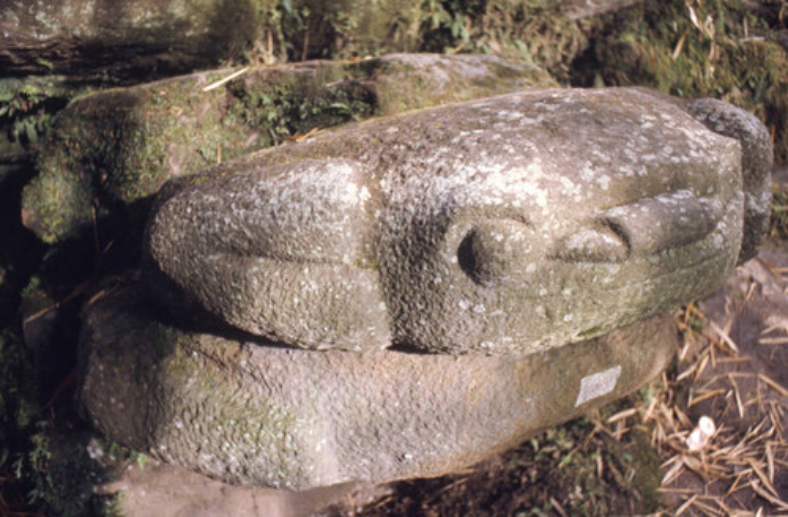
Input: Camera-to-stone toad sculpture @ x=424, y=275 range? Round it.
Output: I'd say 1.7 meters.
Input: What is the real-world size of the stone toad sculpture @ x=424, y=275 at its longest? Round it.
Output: Maybe 1.3 meters.
